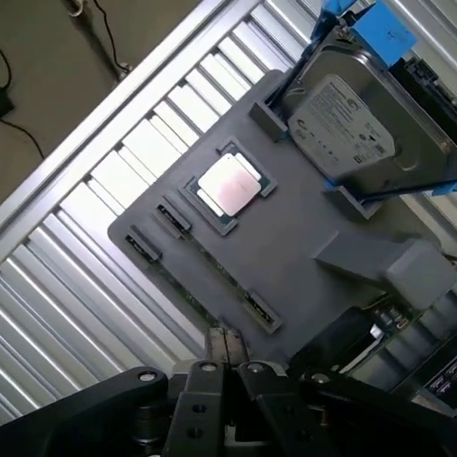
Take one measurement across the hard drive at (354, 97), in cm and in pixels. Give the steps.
Actual size: about 10.3 cm
Opposite edges: (308, 48), (434, 184)
Size in the image = sqrt((434 - 308)^2 + (184 - 48)^2) = 185 px
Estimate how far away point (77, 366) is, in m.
0.340
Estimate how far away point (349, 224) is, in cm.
32.5
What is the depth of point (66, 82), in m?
1.159
